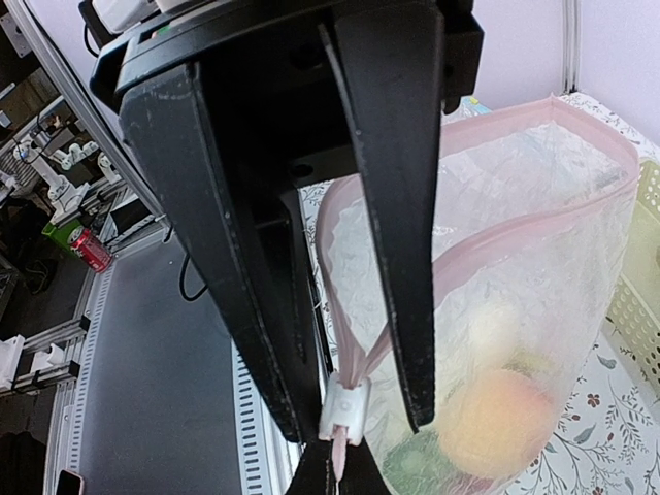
distance from camera to pixel <329, 419> (inches) = 3
straight-line distance pixel <283, 368> to pixel <123, 159> (inches) = 28
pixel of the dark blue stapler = Not in frame
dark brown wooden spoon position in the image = Dark brown wooden spoon not found
the white slider distance to camera (inches) = 3
